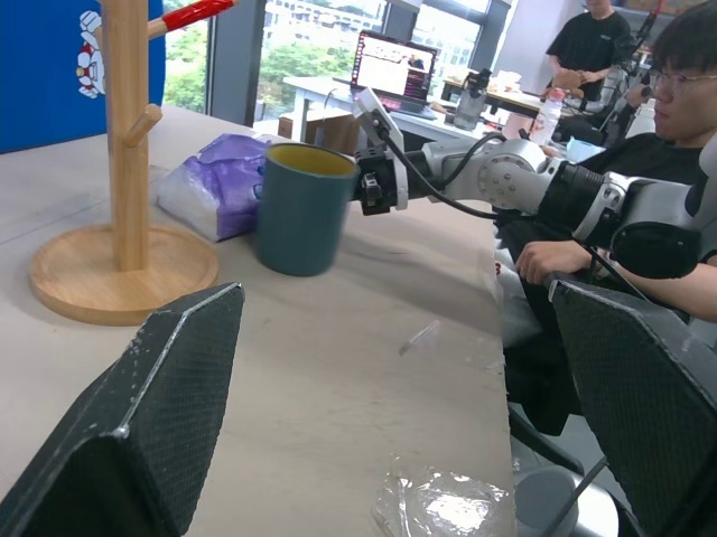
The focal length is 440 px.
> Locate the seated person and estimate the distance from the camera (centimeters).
[672, 90], 81.2 cm
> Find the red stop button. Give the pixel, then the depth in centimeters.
No red stop button in view.
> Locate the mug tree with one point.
[122, 147]
